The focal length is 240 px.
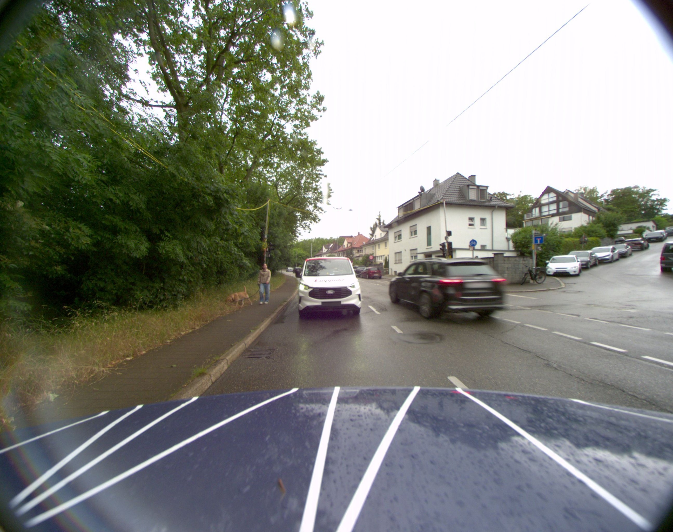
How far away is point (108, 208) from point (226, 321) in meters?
3.85

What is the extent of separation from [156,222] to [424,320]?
8178 mm

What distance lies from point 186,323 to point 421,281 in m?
6.47

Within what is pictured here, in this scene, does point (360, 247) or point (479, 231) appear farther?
point (360, 247)

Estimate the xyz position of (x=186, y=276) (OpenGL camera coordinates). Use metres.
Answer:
(-5.16, -0.26, -8.05)

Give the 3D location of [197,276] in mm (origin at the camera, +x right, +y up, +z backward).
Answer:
(-5334, -275, -8966)

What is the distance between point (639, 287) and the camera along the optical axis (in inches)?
458

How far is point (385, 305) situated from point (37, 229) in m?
9.38

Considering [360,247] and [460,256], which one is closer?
[460,256]

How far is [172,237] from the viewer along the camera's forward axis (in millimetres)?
5720

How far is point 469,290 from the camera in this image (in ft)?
16.9

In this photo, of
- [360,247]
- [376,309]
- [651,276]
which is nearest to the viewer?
[376,309]

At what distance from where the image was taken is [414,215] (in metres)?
28.6

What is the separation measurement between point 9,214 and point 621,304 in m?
15.7

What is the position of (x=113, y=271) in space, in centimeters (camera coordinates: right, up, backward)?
(-539, -7, -569)

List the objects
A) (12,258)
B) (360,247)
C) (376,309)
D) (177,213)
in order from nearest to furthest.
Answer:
(12,258)
(177,213)
(376,309)
(360,247)

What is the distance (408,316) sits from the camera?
25.6 ft

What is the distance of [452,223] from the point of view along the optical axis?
24063 mm

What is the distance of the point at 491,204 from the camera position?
2445 cm

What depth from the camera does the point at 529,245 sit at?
2083cm

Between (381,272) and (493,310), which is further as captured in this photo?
(381,272)

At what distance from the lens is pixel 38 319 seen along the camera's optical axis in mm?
4947

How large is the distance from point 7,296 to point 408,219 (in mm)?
30972
